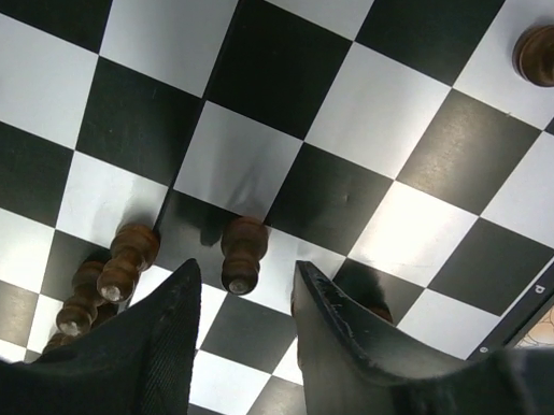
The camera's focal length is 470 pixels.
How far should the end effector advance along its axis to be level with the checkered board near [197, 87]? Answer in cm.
3.3 cm

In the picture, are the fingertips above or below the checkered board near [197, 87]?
below

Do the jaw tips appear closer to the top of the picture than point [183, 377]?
yes

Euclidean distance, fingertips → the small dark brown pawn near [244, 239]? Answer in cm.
1.0 cm

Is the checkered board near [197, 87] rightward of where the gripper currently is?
no

